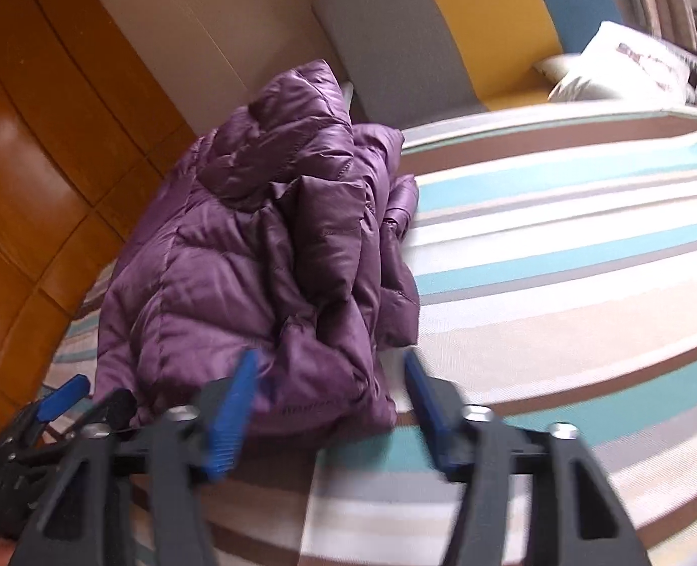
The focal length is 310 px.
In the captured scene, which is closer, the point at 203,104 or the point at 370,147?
the point at 370,147

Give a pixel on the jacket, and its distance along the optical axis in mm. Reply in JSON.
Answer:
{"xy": [269, 264], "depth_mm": 139}

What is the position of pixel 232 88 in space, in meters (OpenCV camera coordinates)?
(-0.522, -0.898, 1.148)

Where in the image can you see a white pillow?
(621, 62)

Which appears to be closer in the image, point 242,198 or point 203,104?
point 242,198

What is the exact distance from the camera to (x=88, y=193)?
826 mm

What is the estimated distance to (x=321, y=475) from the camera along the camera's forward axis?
13.7 cm

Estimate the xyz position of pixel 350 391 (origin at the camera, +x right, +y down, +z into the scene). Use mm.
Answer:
(1, 39, 107)

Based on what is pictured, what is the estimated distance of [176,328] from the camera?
0.417ft

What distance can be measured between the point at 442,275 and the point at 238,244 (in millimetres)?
121

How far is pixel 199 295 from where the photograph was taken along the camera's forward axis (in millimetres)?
134

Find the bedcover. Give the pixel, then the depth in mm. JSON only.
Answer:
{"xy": [555, 293], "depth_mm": 145}

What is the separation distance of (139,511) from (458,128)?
462 mm

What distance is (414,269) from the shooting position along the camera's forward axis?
0.198 meters

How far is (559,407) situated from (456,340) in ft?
0.221

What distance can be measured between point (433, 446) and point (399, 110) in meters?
0.962

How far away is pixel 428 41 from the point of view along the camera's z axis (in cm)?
68.3

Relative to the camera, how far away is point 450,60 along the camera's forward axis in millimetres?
704

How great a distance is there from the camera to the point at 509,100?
0.685 meters
